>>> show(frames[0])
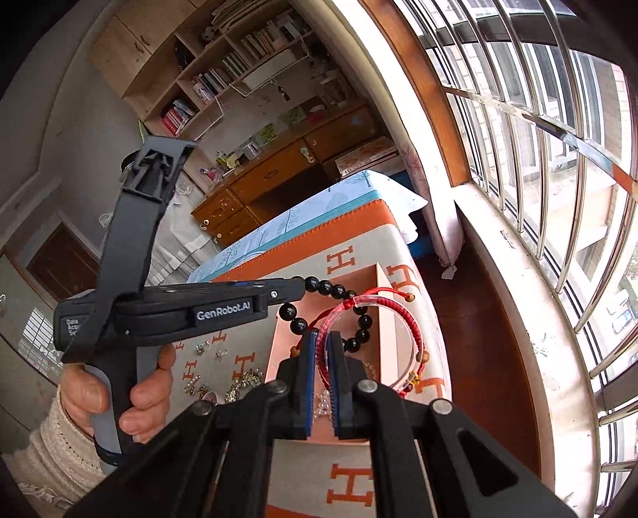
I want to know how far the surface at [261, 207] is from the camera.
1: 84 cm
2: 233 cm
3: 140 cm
3
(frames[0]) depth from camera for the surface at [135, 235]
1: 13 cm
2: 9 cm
2
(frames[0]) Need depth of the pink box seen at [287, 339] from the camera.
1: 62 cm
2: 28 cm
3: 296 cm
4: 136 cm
2
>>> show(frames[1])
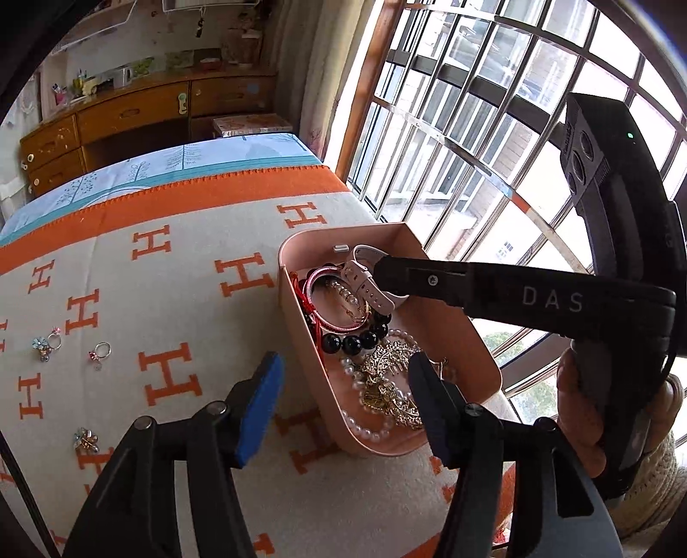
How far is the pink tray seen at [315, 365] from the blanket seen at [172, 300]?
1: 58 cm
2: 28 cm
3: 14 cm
3
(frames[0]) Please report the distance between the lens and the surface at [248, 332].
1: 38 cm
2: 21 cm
1
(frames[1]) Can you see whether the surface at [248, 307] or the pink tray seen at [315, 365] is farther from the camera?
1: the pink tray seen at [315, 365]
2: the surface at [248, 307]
2
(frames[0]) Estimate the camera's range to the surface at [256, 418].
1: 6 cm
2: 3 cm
1
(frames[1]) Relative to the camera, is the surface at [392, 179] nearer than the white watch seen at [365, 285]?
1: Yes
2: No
2
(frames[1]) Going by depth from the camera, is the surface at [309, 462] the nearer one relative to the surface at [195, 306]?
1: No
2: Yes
2
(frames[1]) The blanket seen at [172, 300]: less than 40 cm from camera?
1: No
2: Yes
2
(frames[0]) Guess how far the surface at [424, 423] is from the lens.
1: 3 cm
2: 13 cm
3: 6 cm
3
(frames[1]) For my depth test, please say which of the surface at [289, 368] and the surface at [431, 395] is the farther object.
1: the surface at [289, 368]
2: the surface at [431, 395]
1
